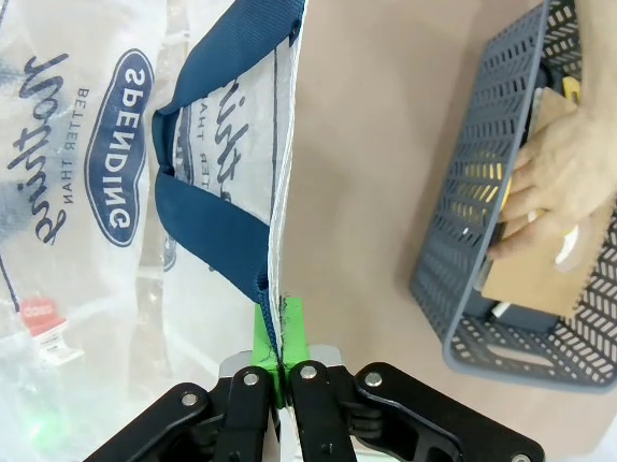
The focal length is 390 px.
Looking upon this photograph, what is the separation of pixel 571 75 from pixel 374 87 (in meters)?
0.211

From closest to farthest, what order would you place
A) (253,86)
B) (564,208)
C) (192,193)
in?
1. (253,86)
2. (192,193)
3. (564,208)

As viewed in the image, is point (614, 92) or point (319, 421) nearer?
point (319, 421)

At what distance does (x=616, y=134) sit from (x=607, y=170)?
0.093 ft

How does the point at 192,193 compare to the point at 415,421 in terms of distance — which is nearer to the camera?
the point at 415,421

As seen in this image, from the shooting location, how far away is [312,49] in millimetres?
337

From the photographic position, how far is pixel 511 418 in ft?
1.401

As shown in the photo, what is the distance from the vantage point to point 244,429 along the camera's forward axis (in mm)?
81

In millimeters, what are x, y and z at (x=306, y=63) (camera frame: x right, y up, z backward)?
(-1, 156, -339)

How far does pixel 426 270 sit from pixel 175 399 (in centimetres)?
28.4

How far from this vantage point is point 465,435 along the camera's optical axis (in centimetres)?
7.5

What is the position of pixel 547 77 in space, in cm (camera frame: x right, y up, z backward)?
(24.8, 15.9, -32.7)

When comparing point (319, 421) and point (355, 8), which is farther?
point (355, 8)

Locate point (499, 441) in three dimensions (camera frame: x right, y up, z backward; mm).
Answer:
(43, -47, -71)

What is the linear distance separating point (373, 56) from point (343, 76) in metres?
0.036

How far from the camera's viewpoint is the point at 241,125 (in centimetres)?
14.3

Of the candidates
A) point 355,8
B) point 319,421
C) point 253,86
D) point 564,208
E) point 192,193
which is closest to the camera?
point 319,421

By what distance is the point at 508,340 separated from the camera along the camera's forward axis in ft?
1.165

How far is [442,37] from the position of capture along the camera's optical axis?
0.338m

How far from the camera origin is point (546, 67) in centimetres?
32.3

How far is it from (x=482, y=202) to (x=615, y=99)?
129 millimetres

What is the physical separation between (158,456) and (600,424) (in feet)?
2.296

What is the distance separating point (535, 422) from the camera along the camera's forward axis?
43.4 centimetres
